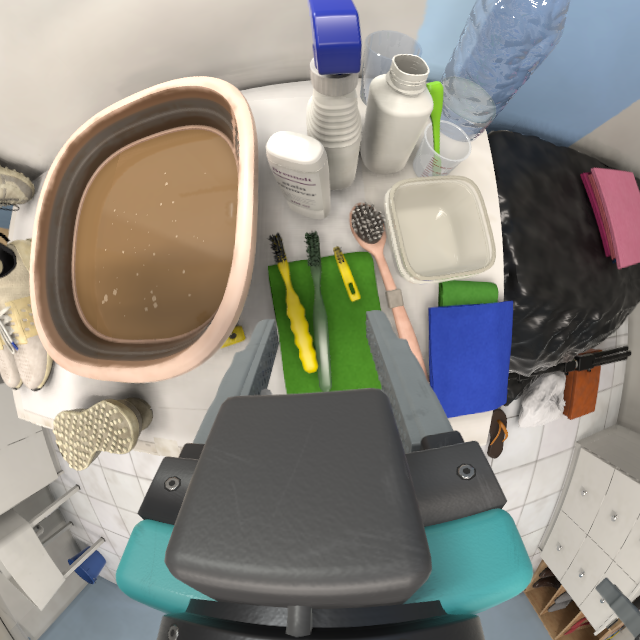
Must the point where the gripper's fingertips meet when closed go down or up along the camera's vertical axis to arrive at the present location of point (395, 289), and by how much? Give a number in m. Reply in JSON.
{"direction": "up", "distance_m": 0.040}

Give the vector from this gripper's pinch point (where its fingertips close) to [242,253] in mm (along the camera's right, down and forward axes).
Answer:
(-63, -58, 48)

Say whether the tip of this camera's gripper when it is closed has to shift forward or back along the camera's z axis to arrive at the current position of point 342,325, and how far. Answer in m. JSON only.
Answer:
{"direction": "forward", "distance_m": 0.157}

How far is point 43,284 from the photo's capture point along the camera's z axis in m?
0.249

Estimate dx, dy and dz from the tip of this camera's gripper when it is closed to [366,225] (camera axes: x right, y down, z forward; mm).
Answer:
(52, -112, 138)

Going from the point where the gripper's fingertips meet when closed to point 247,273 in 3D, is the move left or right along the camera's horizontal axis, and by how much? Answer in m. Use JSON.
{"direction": "left", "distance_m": 0.059}

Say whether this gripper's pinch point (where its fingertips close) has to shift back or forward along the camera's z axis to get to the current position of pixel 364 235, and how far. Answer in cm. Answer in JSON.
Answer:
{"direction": "forward", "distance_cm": 15.2}

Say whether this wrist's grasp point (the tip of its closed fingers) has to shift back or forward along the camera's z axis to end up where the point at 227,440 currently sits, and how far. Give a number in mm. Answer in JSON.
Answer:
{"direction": "back", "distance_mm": 129}

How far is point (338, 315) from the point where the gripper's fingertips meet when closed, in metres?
0.159

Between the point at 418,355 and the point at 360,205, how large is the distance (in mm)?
190

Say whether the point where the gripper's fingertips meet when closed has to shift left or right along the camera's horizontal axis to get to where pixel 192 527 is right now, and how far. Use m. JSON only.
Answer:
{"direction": "left", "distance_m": 0.016}

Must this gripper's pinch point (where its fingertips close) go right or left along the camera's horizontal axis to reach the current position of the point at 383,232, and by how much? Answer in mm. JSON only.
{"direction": "right", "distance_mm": 75}

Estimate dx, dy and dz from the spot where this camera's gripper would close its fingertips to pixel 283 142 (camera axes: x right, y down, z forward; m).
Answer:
(-0.029, -0.139, 0.017)

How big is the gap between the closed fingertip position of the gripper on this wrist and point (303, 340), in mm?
153

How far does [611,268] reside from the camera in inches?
14.92

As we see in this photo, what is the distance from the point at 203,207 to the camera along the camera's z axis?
0.931ft

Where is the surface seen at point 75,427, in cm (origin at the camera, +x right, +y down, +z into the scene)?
(-36.1, 15.9, 28.8)

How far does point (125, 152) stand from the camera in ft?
0.937
